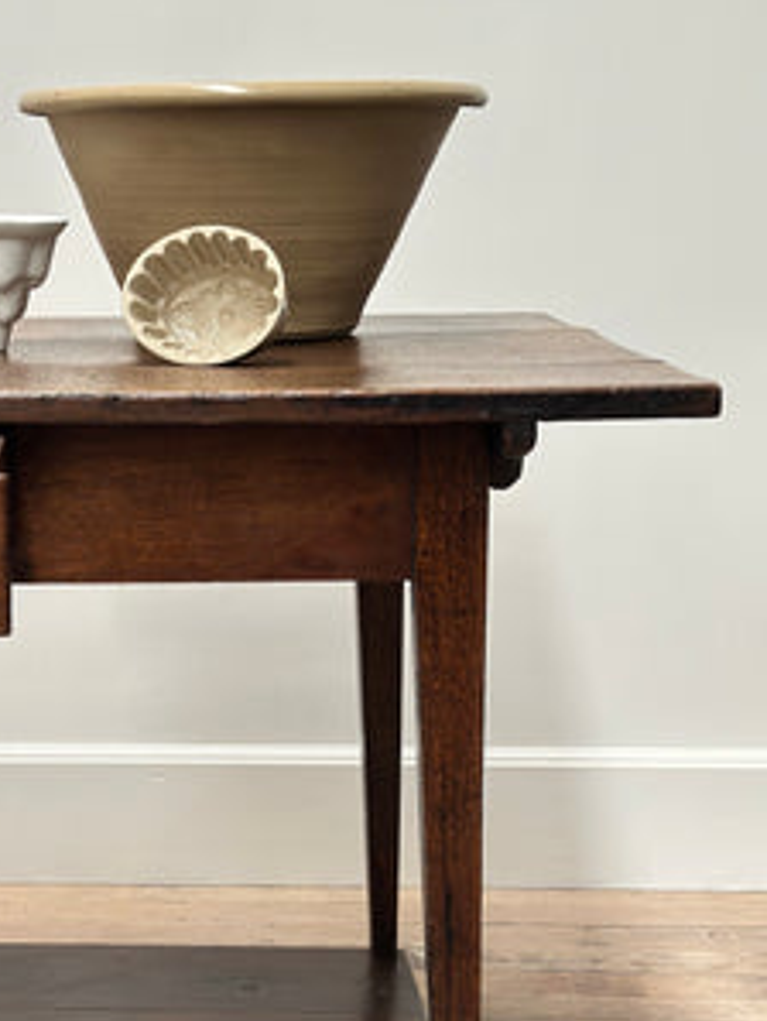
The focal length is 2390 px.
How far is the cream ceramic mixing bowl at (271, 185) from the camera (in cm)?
168.6
